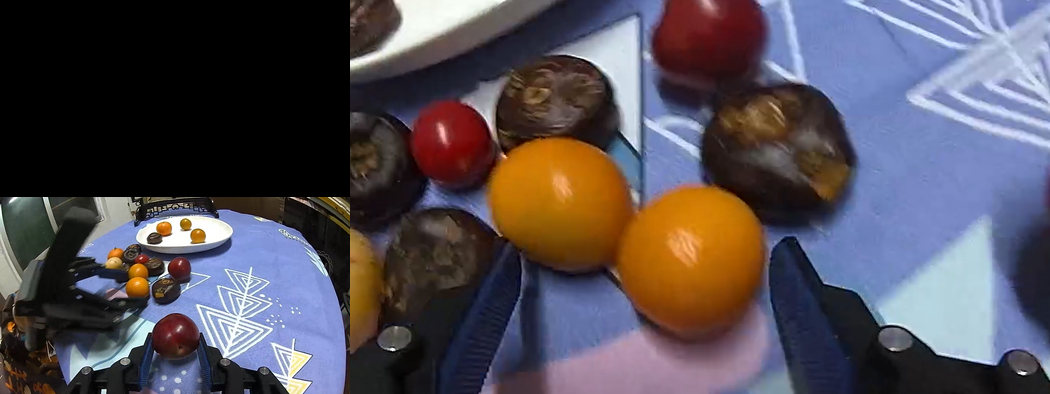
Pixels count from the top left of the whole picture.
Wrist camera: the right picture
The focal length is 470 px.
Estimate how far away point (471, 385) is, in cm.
7.8
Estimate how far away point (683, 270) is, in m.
0.10
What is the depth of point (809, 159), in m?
0.12
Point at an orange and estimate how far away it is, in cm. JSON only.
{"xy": [689, 255], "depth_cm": 9.9}
